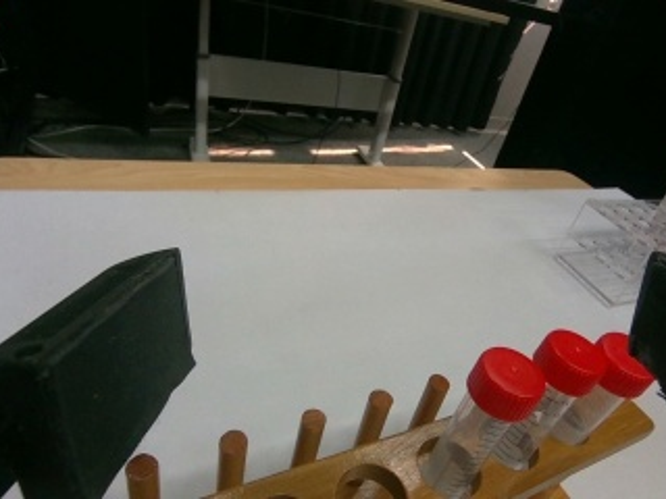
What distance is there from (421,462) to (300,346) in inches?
6.04

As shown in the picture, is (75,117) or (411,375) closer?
(411,375)

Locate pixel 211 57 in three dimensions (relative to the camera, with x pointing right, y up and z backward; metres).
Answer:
(-0.426, 0.678, -1.625)

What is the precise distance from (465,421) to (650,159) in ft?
4.269

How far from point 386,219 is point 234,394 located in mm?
249

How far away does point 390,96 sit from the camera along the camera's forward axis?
1.856m

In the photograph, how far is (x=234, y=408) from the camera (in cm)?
25.4

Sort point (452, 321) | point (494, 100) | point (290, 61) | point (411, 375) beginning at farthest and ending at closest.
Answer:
point (494, 100) > point (290, 61) > point (452, 321) > point (411, 375)

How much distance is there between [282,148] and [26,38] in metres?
0.989

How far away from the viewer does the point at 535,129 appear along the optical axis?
59.28 inches

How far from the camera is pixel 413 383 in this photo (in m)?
0.290

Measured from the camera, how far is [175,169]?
49.5 centimetres

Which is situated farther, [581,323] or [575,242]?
[575,242]

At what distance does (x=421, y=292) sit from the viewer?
1.212 ft

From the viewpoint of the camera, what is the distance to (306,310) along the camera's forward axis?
0.327 metres

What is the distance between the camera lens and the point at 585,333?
36.5cm

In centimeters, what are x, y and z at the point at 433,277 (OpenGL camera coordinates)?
(8.8, -2.5, -38.9)
